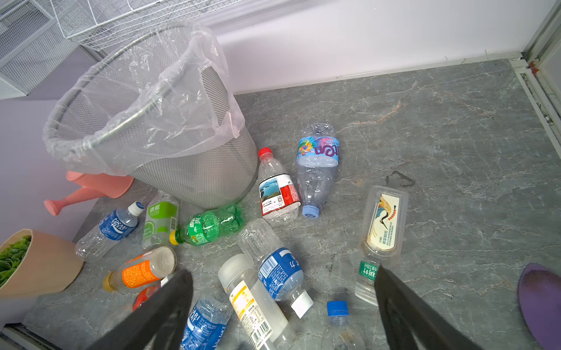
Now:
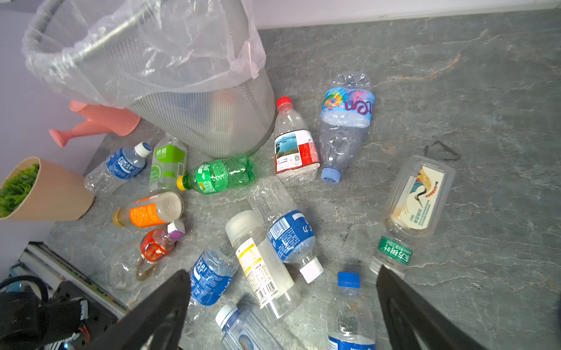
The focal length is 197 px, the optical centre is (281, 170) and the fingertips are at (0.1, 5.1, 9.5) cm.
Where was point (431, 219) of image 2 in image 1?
[396, 239]
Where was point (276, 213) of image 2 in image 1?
[264, 252]
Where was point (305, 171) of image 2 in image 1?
[288, 210]
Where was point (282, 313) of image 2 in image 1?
out of view
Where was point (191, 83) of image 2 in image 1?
[184, 149]
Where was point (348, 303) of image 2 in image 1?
[340, 333]
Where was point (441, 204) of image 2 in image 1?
[401, 224]
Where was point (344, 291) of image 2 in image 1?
[334, 320]
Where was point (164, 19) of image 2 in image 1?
[164, 108]
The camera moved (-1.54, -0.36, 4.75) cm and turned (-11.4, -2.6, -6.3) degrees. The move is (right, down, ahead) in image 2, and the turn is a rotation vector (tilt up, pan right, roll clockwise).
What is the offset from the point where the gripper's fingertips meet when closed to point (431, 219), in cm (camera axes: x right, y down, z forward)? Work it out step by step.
Same point in image 1: (396, 239)
Lens distortion: small
Without the rotation = (396, 239) rotated by (11.4, 2.6, 6.3) degrees = (396, 211)
Parallax in x = 396 - 431 = -35 px
Pixels from centre = 396 - 281 = 115 px
Depth = (focal length × move right - pixels from centre × move ahead) / parallax = (197 × (-1.54) - 115 × 4.75) / (-35) = (-303.38 - 546.25) / (-35) = -849.63 / (-35) = 24.3 cm
Right of the camera ≈ 18.4 cm
Down from the camera ≈ 5.7 cm
From the fingertips = (right, down, depth) - fingertips = (18.4, 5.7, 24.3) - (0.1, 5.1, 9.5) = (18.3, 0.6, 14.8) cm
Is that point where the fingertips would close? no
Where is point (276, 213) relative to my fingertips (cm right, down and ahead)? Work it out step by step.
Same point in image 1: (264, 252)
Lens distortion: small
Without the rotation = (264, 252) rotated by (11.4, 2.6, 6.3) degrees = (267, 207)
Parallax in x = 267 - 276 = -9 px, too small to triangulate
Estimated depth ≈ 30.6 cm
Right of the camera ≈ -0.9 cm
Down from the camera ≈ 6.3 cm
From the fingertips = (right, down, depth) - fingertips = (-0.9, 6.3, 30.6) - (0.1, 5.1, 9.5) = (-1.0, 1.2, 21.1) cm
Is that point where the fingertips would close? no
